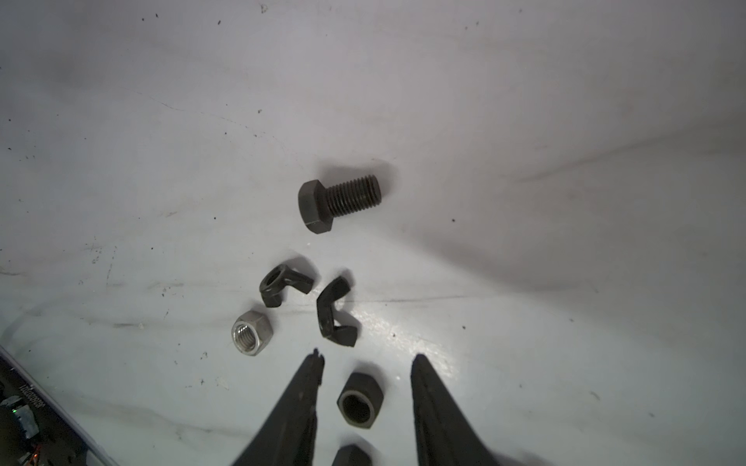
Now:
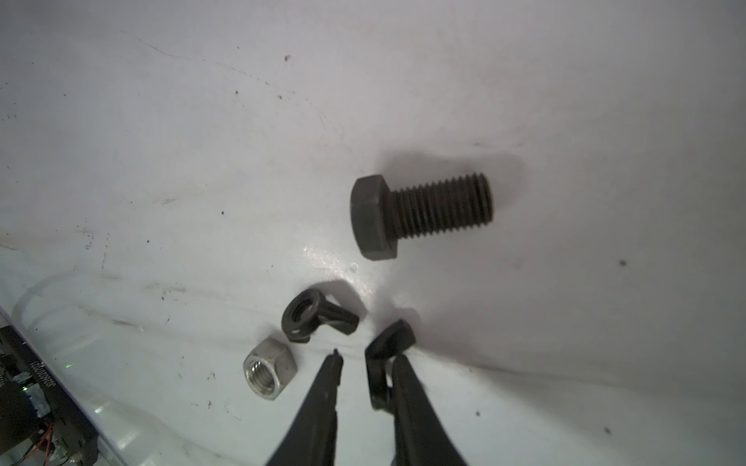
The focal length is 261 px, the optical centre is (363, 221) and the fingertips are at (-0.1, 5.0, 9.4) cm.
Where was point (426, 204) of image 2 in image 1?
[341, 195]
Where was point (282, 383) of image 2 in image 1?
[261, 340]
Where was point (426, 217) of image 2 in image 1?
[342, 203]
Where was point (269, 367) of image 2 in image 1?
[251, 329]
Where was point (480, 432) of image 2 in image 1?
[397, 349]
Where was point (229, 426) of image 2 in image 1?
[219, 399]
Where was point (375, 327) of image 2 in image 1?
[323, 284]
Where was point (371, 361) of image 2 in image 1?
[321, 307]
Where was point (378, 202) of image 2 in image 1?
[313, 194]
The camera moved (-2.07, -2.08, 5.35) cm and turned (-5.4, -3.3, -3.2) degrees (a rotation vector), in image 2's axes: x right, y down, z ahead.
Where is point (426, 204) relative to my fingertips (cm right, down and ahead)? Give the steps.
Same point in image 1: (341, 195)
Lens distortion: small
With the camera's turn undone = (341, 195) rotated by (5.4, 3.3, 3.2) degrees = (358, 169)
Parallax in x = 358 − 426 = -68 px
Pixels from centre = 358 − 363 = -5 px
Depth = (focal length × move right − pixels from centre × move ahead) ÷ parallax = (261 × (-2.07) − (-5) × 5.35) ÷ (-68) = (-540.27 − (-26.75)) ÷ (-68) = -513.52 ÷ (-68) = 7.6 cm
Right of the camera = (x − centre x) × depth ÷ focal length = (426 − 363) × 7.6 ÷ 261 = 1.8 cm
Down from the camera = (y − centre y) × depth ÷ focal length = (204 − 221) × 7.6 ÷ 261 = -0.5 cm
From the fingertips = (right, down, depth) − fingertips = (1.8, -0.5, 7.6) − (-0.1, 5.0, 9.4) = (1.9, -5.5, -1.8) cm
Would closing now pinch that exact spot? no
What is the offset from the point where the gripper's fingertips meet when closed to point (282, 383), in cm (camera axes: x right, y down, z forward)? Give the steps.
Same point in image 1: (261, 340)
Lens distortion: small
With the camera's turn undone = (261, 340) rotated by (5.4, 3.3, 3.2) degrees = (276, 304)
Parallax in y = 304 − 383 = -79 px
Pixels from centre = 304 − 221 = 83 px
Depth = (focal length × move down − pixels from centre × move ahead) ÷ parallax = (261 × (-2.08) − 83 × 5.35) ÷ (-79) = (-542.88 − 444.05) ÷ (-79) = -986.93 ÷ (-79) = 12.5 cm
Right of the camera ≈ -3.9 cm
Down from the camera ≈ 7.3 cm
From the fingertips = (right, down, depth) − fingertips = (-3.9, 7.3, 12.5) − (-0.1, 5.0, 9.4) = (-3.8, 2.3, 3.1) cm
Would closing now pinch that exact spot? no
